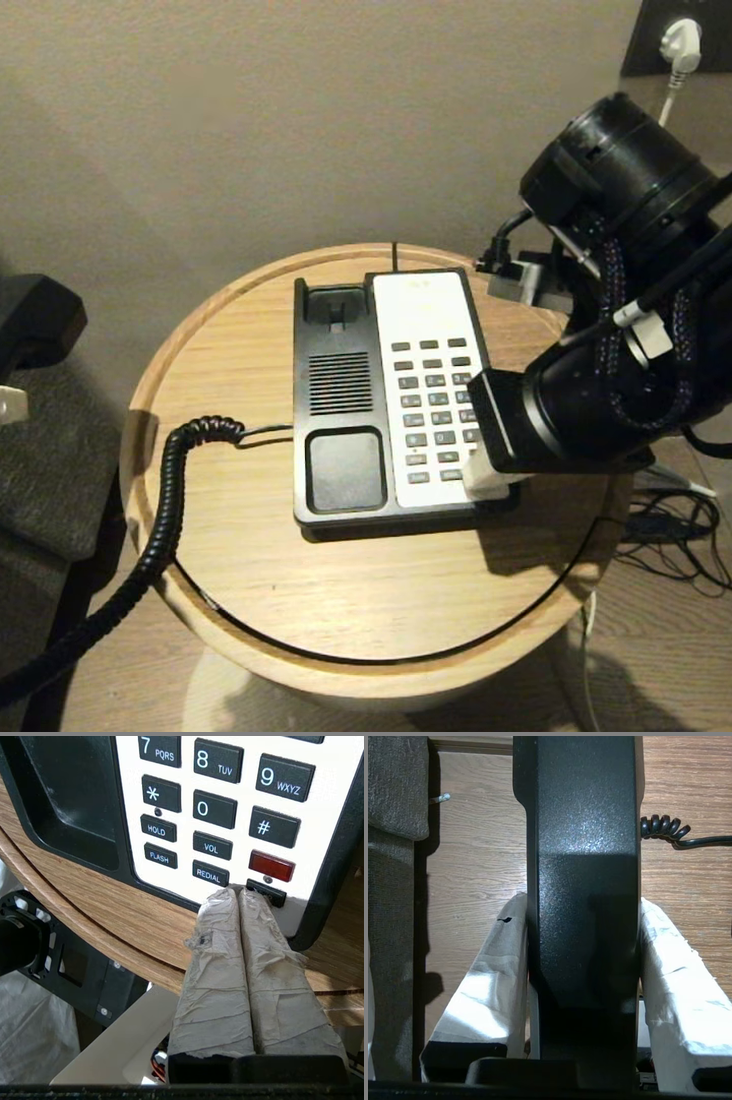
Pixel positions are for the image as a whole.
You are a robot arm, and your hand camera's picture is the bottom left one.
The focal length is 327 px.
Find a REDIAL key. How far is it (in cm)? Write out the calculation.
Position in the image: (211, 873)
Opposite edges: (192, 867), (228, 880)
Apparent size = √((228 − 192)² + (880 − 867)²) = 38 px
True size ≈ 1.5 cm
Depth = focal length × true size / apparent size = 327 × 1.5 / 38 = 12.9 cm
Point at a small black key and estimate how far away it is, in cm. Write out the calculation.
Position in the image: (268, 893)
Opposite edges: (245, 886), (284, 901)
Apparent size = √((284 − 245)² + (901 − 886)²) = 42 px
True size ≈ 1.5 cm
Depth = focal length × true size / apparent size = 327 × 1.5 / 42 = 11.7 cm
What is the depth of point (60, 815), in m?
0.17
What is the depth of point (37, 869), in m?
0.24
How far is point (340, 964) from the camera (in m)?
0.15
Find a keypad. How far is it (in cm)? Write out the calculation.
Position in the image: (212, 806)
Opposite edges: (193, 803), (235, 815)
Apparent size = √((235 − 193)² + (815 − 803)²) = 44 px
True size ≈ 1.5 cm
Depth = focal length × true size / apparent size = 327 × 1.5 / 44 = 11.1 cm
